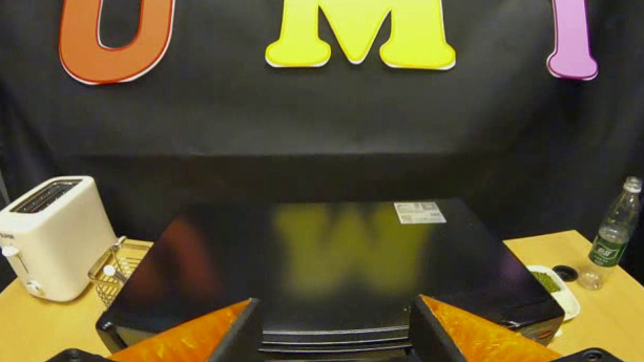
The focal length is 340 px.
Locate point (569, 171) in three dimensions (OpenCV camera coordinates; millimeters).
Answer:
(529, -14, 578)

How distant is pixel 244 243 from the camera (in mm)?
273

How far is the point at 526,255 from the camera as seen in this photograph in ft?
1.62

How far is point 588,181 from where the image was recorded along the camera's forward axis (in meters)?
0.59

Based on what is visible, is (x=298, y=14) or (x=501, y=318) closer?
(x=501, y=318)

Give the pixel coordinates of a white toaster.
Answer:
[50,235]

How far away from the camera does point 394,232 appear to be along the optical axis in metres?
0.29

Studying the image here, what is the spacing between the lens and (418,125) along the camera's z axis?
522 millimetres

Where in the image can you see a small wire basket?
(118, 273)

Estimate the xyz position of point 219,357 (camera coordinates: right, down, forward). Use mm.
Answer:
(-35, 67, 93)

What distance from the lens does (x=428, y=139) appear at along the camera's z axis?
53.0 centimetres

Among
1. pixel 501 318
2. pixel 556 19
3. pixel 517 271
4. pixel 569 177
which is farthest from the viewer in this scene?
pixel 569 177

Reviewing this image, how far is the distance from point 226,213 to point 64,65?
485 millimetres

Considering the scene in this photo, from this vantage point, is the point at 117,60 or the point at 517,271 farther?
the point at 117,60

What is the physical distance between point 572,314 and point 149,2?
82.2 centimetres

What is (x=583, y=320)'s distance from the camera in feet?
1.04

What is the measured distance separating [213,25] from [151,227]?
0.43 m

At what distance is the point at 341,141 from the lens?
1.735 feet

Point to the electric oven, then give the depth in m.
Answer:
(326, 270), 0.237 m

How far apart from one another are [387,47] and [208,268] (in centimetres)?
43.5
